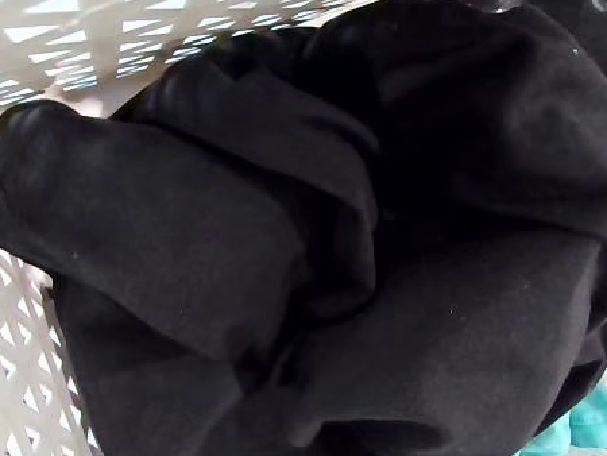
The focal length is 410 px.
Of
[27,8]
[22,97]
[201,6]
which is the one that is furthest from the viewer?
[22,97]

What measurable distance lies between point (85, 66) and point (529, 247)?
0.110 metres

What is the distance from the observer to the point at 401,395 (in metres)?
0.090

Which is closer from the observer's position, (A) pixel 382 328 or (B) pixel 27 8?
(B) pixel 27 8

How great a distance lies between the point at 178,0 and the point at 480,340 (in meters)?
0.088

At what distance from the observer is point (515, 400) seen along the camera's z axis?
0.299ft

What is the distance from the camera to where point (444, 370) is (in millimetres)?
88

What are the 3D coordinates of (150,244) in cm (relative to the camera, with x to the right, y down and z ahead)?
(-3.4, 0.4, 9.3)

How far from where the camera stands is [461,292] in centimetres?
9.0

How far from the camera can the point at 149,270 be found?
0.094m

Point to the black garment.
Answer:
(323,263)

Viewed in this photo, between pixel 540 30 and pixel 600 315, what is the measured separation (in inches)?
2.90

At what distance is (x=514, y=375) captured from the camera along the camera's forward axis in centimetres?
9.0

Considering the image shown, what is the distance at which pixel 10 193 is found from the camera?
9.1cm

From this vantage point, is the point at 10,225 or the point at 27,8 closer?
the point at 27,8

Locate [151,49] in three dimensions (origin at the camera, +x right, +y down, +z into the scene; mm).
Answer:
(-36, -42, 97)

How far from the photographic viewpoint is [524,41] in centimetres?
8.4

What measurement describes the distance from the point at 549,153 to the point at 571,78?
0.016 m
